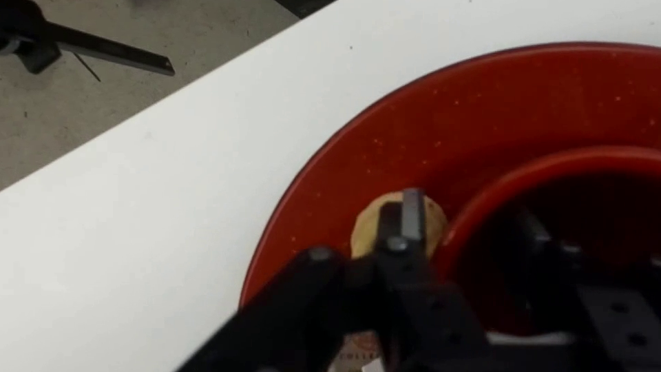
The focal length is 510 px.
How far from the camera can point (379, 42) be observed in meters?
0.21

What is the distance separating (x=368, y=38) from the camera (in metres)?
0.21

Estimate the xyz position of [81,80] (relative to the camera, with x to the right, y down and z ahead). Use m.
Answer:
(-0.667, -0.284, 1.394)

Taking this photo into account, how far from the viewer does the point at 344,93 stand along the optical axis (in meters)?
0.22

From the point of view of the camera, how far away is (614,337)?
0.09m

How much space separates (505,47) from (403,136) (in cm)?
5.9

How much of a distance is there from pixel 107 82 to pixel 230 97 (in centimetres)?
128.1

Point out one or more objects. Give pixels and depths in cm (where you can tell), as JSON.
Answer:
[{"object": "red cup", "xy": [609, 160]}, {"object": "red plate", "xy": [540, 95], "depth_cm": 17.0}, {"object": "round biscuit", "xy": [367, 229]}]

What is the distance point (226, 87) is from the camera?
232 millimetres

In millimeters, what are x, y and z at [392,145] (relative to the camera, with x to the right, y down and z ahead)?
(23, -15, 187)

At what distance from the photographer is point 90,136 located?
1407mm

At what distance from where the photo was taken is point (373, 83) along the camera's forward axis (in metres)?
0.21

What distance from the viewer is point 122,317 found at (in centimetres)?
25.9

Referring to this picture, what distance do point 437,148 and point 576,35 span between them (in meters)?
0.07

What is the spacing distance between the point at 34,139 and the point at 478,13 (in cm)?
154.9

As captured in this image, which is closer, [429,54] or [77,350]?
[429,54]

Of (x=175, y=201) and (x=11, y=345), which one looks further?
(x=11, y=345)

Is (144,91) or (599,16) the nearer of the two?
(599,16)
